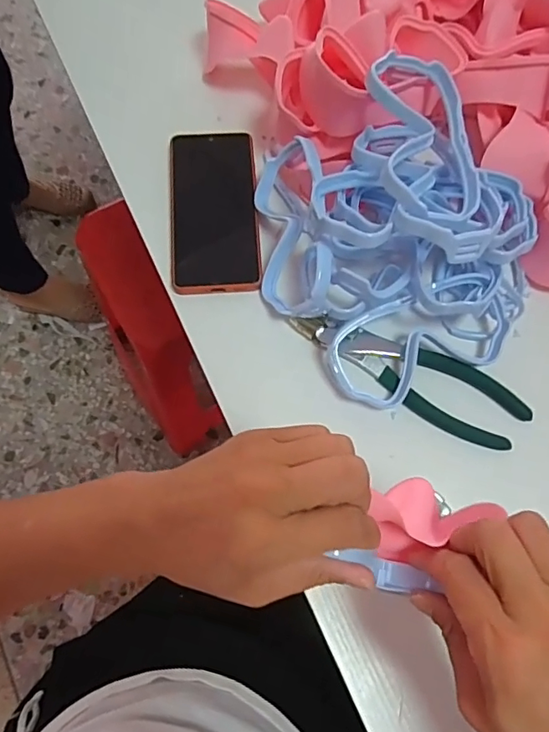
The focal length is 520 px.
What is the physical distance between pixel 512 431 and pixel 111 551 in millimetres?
377

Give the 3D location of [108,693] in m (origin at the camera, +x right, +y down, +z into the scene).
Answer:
(-0.133, 0.262, 0.418)

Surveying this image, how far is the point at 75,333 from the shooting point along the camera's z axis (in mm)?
1280

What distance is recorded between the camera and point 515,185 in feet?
1.38

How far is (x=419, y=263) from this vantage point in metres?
0.41

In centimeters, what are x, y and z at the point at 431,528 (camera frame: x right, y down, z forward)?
(8.2, 8.5, 27.2)

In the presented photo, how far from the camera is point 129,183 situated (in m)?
0.49

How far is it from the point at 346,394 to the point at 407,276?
10.7 centimetres

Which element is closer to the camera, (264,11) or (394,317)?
(394,317)

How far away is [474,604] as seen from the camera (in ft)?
0.75

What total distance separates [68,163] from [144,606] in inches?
52.57

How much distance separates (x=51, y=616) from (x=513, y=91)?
1.19m

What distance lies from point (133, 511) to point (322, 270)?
0.23m

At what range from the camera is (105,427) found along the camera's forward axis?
1.21 m

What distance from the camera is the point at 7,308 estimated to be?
4.323 ft

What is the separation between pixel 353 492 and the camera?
223 mm

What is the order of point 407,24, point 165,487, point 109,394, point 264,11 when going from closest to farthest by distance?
point 165,487 < point 407,24 < point 264,11 < point 109,394

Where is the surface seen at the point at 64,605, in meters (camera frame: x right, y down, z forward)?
(-0.439, 0.500, 1.087)

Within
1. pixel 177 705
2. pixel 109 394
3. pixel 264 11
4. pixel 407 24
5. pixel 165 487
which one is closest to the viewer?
pixel 165 487

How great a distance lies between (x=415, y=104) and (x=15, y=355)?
113.1cm

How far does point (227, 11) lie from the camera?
1.638 ft

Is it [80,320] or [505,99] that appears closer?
[505,99]
